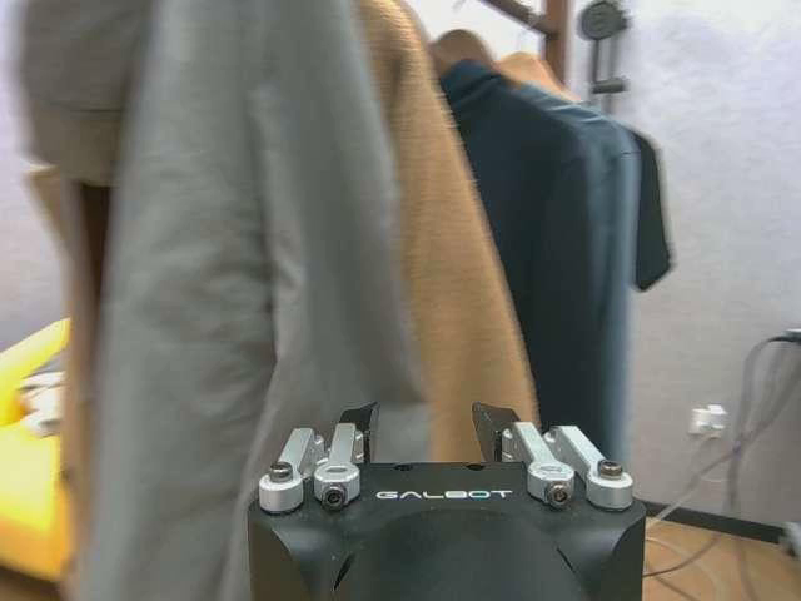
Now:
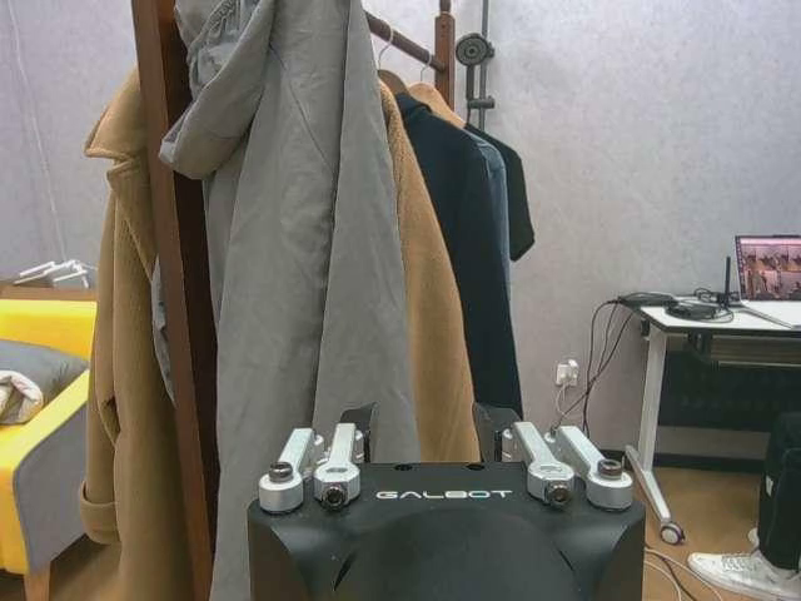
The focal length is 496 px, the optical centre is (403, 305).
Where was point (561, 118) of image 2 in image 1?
[716, 100]
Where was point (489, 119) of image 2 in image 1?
[618, 105]
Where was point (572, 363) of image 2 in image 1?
[716, 410]
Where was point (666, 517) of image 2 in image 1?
out of view
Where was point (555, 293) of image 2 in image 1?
[696, 321]
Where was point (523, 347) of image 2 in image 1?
[651, 384]
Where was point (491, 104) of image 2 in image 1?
[621, 87]
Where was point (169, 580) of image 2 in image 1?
out of view
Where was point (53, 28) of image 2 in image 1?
hidden
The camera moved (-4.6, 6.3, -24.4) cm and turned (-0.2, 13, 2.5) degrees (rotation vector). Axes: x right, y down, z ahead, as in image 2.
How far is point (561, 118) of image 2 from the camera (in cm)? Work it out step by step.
In image 1: (716, 100)
Lens distortion: small
With the camera's turn undone = (716, 100) rotated by (0.2, -13, -2.5) degrees = (569, 109)
Parallax in y = 109 − 118 = -9 px, too small to triangulate
Depth ≈ 192.0 cm
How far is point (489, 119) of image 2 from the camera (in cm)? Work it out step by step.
In image 1: (618, 105)
Lens distortion: small
With the camera's turn undone = (618, 105) rotated by (0.2, -13, -2.5) degrees = (486, 110)
Parallax in y = 110 − 119 = -9 px, too small to triangulate
Depth ≈ 195.6 cm
